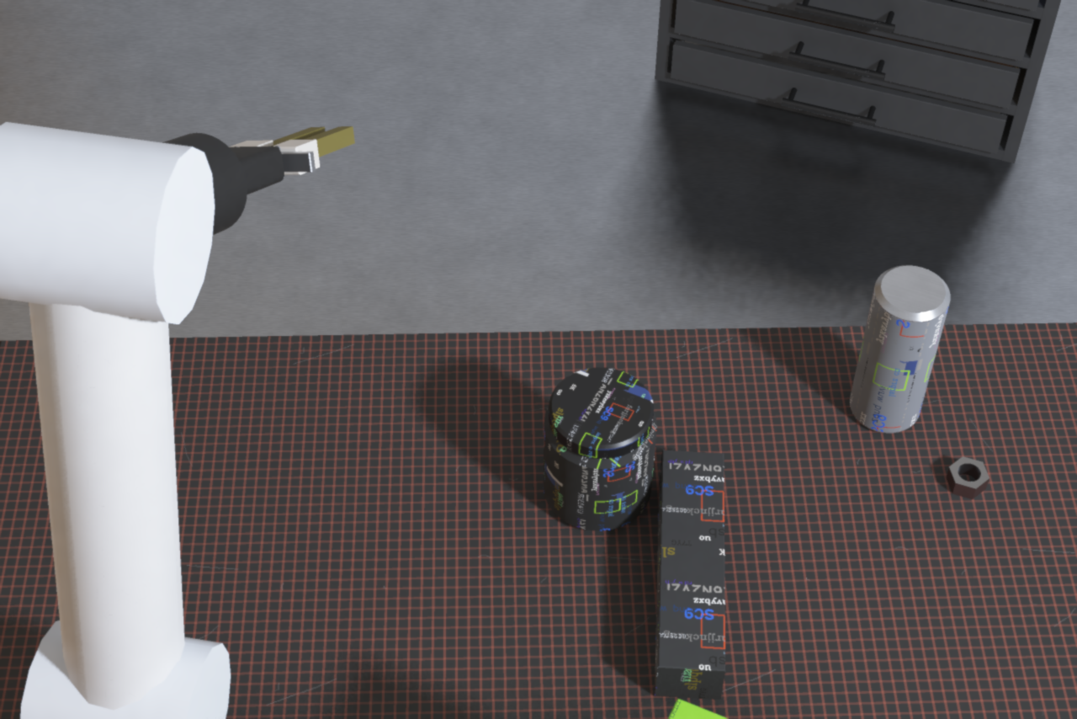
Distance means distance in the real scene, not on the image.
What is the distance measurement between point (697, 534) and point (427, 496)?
20.3 centimetres

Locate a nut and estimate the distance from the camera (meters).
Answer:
(970, 470), 1.314 meters

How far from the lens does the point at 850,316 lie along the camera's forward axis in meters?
2.322

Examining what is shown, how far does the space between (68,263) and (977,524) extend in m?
0.716

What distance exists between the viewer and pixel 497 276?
2363 mm

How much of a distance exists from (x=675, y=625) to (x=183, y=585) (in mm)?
345

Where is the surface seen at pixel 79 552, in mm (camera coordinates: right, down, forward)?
(-244, 103, 953)

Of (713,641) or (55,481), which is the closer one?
(55,481)

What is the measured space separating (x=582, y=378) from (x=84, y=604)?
0.408 m

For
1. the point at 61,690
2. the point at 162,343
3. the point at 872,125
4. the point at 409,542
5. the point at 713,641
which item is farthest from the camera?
the point at 872,125

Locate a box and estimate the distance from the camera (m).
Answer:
[691, 577], 1.214 m

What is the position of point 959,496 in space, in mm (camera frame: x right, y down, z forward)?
(307, 100, 1306)

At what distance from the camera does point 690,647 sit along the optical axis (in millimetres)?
1178

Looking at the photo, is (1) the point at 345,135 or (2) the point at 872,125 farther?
(2) the point at 872,125

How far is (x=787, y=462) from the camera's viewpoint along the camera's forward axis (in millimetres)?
1325

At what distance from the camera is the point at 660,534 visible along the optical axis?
123.7 centimetres

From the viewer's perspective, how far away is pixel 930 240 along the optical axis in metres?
2.411

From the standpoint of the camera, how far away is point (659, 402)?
1362mm

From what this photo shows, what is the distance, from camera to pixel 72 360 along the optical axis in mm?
889
